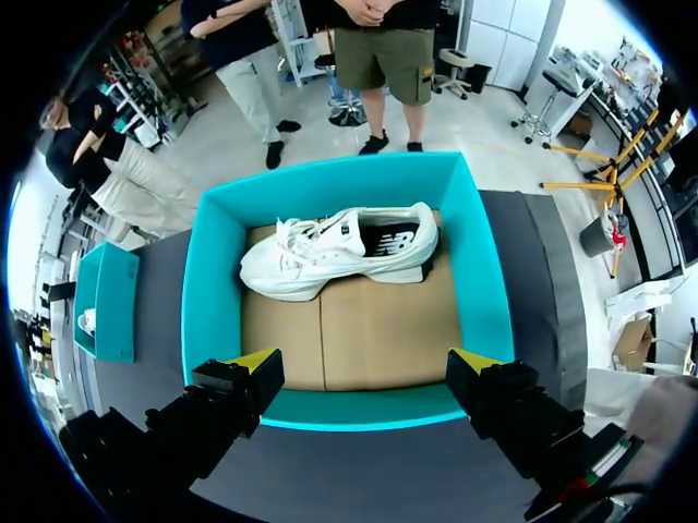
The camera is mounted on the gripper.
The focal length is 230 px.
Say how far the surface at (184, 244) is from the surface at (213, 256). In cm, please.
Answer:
23.0
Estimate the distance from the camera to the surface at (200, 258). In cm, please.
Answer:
25.3
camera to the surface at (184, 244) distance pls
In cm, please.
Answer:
40.5
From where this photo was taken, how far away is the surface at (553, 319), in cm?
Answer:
31.1
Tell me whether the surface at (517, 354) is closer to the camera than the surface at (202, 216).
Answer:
no
